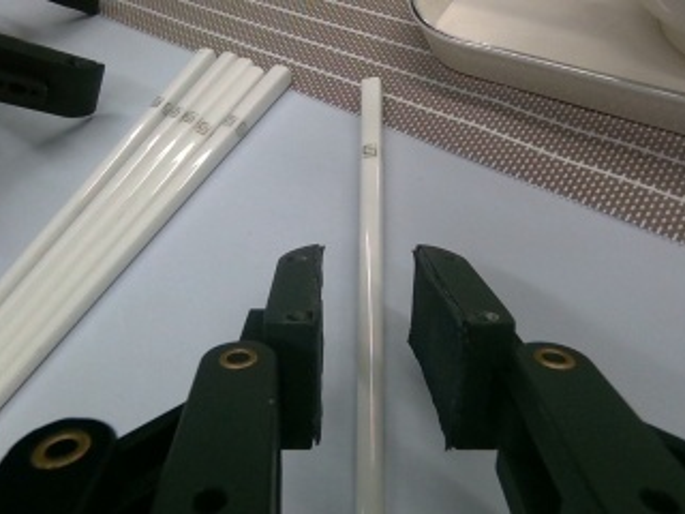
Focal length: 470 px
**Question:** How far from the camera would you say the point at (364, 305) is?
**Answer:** 12.8 cm

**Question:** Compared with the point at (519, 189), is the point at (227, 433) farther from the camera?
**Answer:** No

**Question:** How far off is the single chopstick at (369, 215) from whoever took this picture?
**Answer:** 14.0 cm

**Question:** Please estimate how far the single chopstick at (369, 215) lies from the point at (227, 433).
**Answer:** 9.4 cm

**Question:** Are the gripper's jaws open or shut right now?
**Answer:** The gripper's jaws are open.

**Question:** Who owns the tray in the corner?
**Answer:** Can't tell from the photo

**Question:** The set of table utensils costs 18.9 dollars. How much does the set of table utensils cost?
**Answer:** The set costs 18.9 dollars.

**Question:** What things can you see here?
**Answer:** White sticks, black gripper, patterned mat, pale tray

